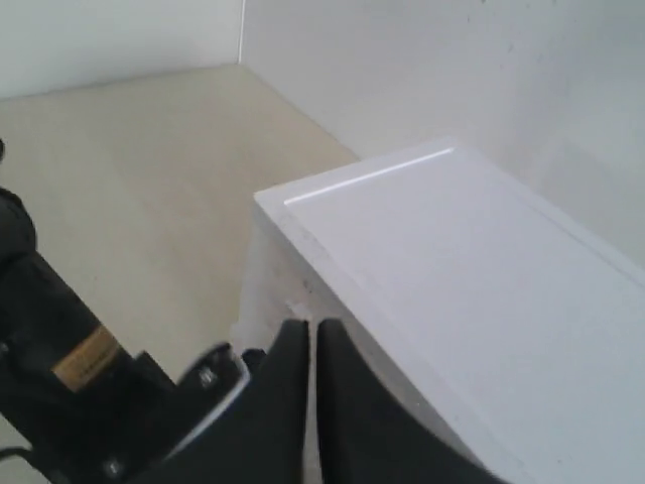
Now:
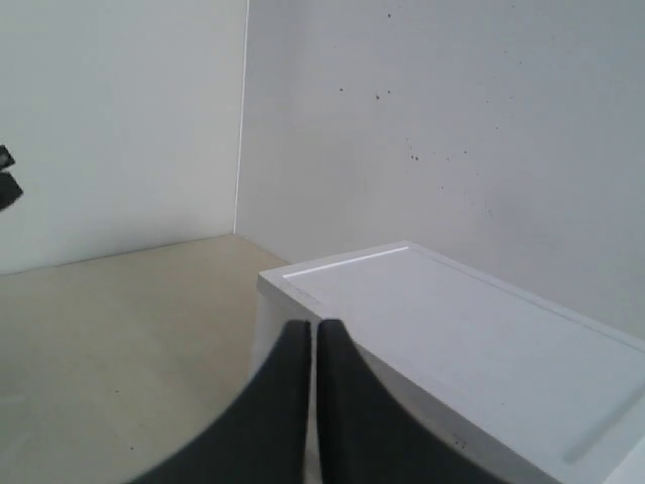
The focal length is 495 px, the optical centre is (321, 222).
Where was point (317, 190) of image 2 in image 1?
[343, 27]
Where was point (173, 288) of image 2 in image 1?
[165, 138]
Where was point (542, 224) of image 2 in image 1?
[632, 127]
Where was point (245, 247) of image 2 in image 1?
[251, 85]
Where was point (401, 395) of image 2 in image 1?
[423, 422]
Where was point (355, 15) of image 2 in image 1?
out of view
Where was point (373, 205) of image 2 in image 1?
[411, 60]
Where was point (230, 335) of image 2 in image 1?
[227, 207]
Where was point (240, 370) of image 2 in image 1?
[235, 256]
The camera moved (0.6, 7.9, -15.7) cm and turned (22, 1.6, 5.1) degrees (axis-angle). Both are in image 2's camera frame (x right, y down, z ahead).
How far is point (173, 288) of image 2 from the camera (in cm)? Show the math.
Same point in image 1: (165, 138)
Lens distortion: small
With the camera's turn undone = (165, 138) rotated by (-22, -1.6, -5.1) degrees = (149, 346)
Parallax in y = 346 - 288 = 58 px
Pixels from centre = 346 - 222 = 124 px
Depth = (focal length * move down - pixels from centre * move ahead) / parallax = (495 * 7.9 - 124 * (-15.7)) / 58 = (3910.5 - (-1946.8)) / 58 = 5857.3 / 58 = 101.0 cm
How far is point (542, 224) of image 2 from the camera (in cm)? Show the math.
Same point in image 1: (632, 127)
Lens distortion: small
With the camera's turn undone = (632, 127) rotated by (-22, -1.6, -5.1) degrees = (609, 293)
Parallax in y = 293 - 224 = 69 px
Pixels from centre = 293 - 222 = 71 px
Depth = (focal length * move down - pixels from centre * move ahead) / parallax = (495 * 7.9 - 71 * (-15.7)) / 69 = (3910.5 - (-1114.7)) / 69 = 5025.2 / 69 = 72.8 cm
